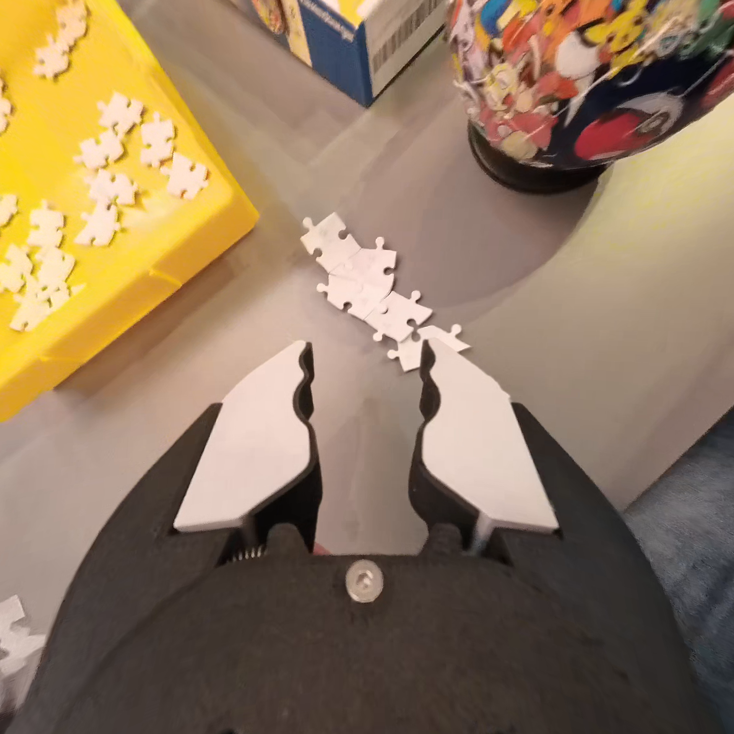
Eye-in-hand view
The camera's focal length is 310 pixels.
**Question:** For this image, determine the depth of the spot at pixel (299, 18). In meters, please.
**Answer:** Approx. 0.185m

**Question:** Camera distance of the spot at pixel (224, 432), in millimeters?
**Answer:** Approx. 81mm

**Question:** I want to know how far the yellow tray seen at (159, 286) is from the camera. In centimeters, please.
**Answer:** Approx. 17.5cm

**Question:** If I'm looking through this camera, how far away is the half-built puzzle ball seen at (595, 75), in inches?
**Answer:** Approx. 4.1in

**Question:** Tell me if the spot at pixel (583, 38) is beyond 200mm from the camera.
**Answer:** No

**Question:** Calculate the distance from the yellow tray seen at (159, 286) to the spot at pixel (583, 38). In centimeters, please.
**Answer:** Approx. 21.1cm

